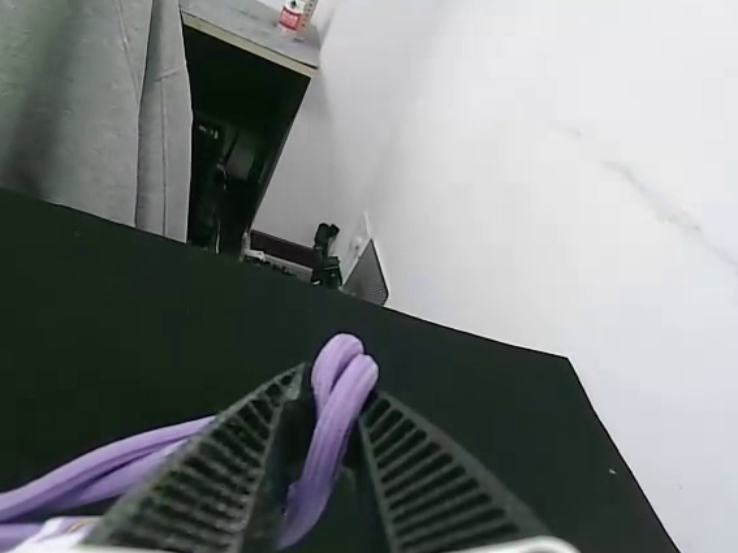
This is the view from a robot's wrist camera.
Q1. Determine whether point (306, 180) is positioned farther from the camera than point (13, 387). Answer yes or no.
A1. yes

Q2. Who's closer to the camera, point (630, 551) or point (340, 243)? Answer in a sentence.
A2. Between point (630, 551) and point (340, 243), the one that comes first in depth is point (630, 551).

Q3. What's the camera's distance to point (253, 130)? Answer in a sentence.
A3. Seen from the camera, point (253, 130) lies at a depth of 200.8 cm.

Q4. Depth estimate for point (426, 467), please. Answer in a sentence.
A4. The estimated depth of point (426, 467) from the camera is 9.9 cm.

Q5. How far into the scene is point (612, 497), counting from the camera? Answer in a sentence.
A5. The distance between the lens and point (612, 497) is 56.4 cm.

Q6. how far point (612, 497) from point (253, 130)
Answer in a sentence.
A6. Going straight from point (612, 497) to point (253, 130) covers 172.9 cm.

